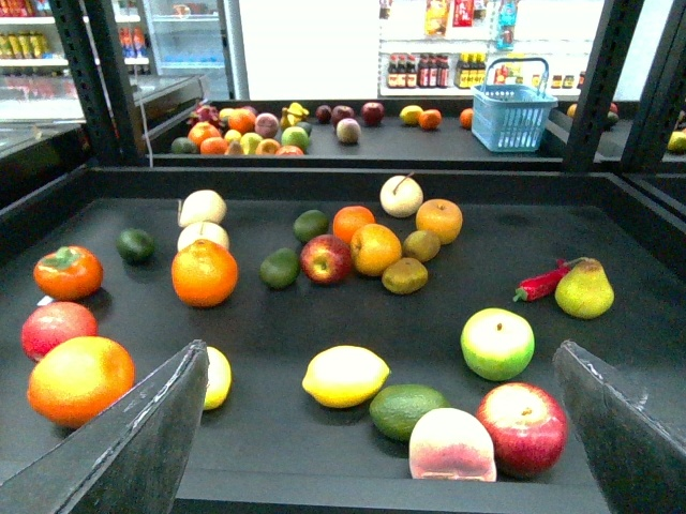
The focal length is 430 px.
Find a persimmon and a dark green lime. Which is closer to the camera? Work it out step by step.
Persimmon: pixel (69, 270), depth ~ 66.7 cm
Dark green lime: pixel (406, 410), depth ~ 44.0 cm
Compare the depths: 44.0 < 66.7
Closer to the camera: dark green lime
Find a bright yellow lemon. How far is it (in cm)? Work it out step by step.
Pixel: (345, 377)
Edges: (319, 404), (368, 349)
Span in the image = sqrt((368 - 319)**2 + (404 - 349)**2) = 74 px
Physical span ~ 8.8 cm
Depth = focal length * physical span / span in the image = 430 * 8.8 / 74 = 51.1 cm
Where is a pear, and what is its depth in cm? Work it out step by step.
Pixel: (583, 290)
Edges: (566, 312), (605, 273)
Span in the image = sqrt((605 - 566)**2 + (312 - 273)**2) = 55 px
Physical span ~ 8.1 cm
Depth = focal length * physical span / span in the image = 430 * 8.1 / 55 = 63.3 cm
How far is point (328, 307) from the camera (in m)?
0.685
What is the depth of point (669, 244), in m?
0.778
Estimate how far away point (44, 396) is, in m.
0.430
